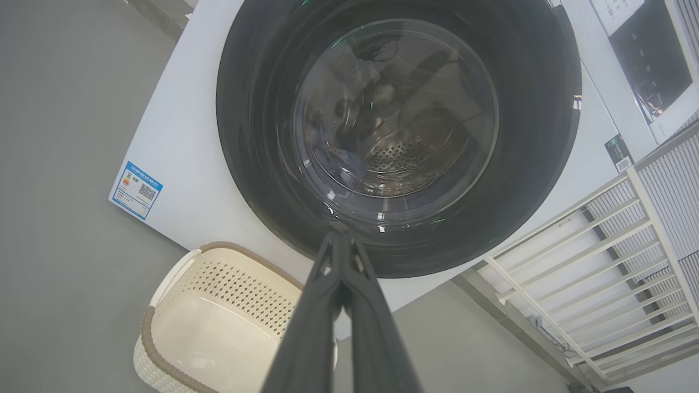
Input: For the point at (349, 54) and the point at (560, 363), whose distance to the camera is larger?
Output: point at (560, 363)
Input: I'd like the distance from the camera to the point at (458, 71). Use millimetres. Digits only.
Output: 358
Input: The point at (639, 152) or the point at (591, 360): which one is nearer the camera?
Output: point at (639, 152)
Input: Please report the distance between the lens and the point at (635, 83). Use millimetres. Digits only.
Output: 351
